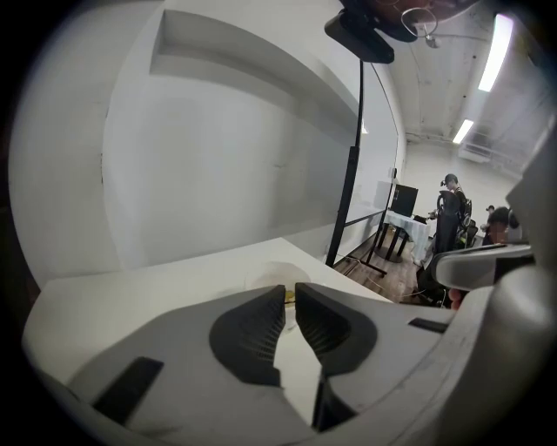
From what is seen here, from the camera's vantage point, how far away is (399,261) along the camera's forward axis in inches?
66.02

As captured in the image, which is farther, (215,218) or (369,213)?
(369,213)

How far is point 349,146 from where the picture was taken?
90.1cm

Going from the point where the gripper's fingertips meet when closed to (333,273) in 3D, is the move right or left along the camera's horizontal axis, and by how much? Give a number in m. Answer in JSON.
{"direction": "right", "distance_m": 0.136}

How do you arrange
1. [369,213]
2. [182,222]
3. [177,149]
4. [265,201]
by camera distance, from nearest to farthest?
[177,149]
[182,222]
[265,201]
[369,213]

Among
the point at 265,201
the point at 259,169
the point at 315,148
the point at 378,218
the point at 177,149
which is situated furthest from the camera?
the point at 378,218

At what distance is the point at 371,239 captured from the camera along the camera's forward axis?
2457 millimetres

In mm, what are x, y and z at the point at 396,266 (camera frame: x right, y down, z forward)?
(1741, 696, 1571)

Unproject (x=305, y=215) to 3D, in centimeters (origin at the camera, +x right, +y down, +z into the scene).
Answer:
(14.2, -3.6, 80.7)

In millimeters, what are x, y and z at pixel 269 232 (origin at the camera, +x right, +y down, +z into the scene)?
(-65, 55, 667)

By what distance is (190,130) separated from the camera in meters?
0.32

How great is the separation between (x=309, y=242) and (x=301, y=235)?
12.7 centimetres

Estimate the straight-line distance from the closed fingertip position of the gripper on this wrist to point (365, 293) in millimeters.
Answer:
288

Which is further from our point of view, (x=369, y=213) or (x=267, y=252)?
(x=369, y=213)

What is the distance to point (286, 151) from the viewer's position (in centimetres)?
57.1

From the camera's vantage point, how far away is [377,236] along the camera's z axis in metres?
1.36

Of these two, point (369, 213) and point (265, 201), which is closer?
point (265, 201)

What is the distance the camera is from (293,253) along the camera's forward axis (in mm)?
417

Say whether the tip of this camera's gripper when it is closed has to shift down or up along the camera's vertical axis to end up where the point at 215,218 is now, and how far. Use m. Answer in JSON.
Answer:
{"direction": "up", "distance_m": 0.066}

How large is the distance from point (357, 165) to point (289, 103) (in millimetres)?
421

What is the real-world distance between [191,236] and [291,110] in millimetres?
692

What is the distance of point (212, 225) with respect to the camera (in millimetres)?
472

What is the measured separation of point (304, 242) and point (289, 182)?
442 millimetres

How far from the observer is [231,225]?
0.52m

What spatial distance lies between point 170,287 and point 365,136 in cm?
79.1

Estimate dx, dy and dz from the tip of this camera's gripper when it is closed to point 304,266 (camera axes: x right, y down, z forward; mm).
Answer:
(54, 76, 248)

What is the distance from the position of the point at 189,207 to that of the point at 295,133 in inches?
22.24
